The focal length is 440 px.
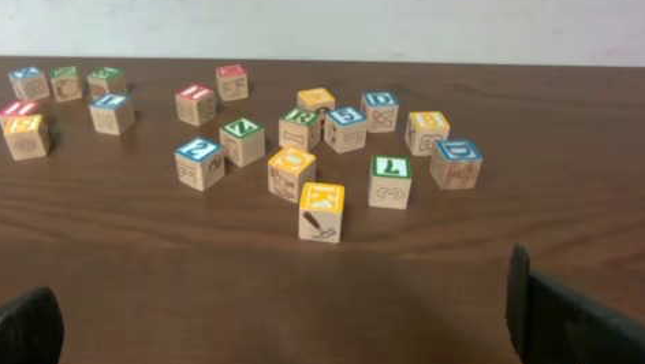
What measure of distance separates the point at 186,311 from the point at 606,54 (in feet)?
1.996

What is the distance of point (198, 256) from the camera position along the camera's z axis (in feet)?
1.018

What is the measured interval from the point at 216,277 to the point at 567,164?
329 millimetres

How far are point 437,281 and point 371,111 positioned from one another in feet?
0.618

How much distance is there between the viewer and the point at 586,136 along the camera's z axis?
0.467m

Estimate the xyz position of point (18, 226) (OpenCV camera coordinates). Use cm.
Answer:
(-23.6, 3.5, 32.2)

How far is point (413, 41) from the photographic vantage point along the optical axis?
1.926 feet

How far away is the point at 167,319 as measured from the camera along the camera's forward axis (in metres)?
0.268

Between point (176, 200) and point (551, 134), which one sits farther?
point (551, 134)

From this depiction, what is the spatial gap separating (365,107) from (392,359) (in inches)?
9.95

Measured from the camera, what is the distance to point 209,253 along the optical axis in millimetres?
313

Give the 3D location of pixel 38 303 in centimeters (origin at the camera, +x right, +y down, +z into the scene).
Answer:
(-5.6, 2.4, 8.2)

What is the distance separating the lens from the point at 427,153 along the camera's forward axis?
423mm

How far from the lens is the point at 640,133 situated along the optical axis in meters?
0.476

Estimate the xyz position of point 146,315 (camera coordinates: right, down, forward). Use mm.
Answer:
(-110, 83, 270)

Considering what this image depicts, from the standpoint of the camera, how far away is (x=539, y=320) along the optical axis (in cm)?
9.1

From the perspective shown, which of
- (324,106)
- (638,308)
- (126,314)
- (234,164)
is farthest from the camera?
(324,106)

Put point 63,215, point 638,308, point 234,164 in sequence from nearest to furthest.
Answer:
point 638,308 → point 63,215 → point 234,164

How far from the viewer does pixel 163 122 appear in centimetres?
45.4

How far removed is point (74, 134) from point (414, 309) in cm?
36.3

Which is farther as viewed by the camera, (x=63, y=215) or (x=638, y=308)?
(x=63, y=215)

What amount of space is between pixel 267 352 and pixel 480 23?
1.618ft
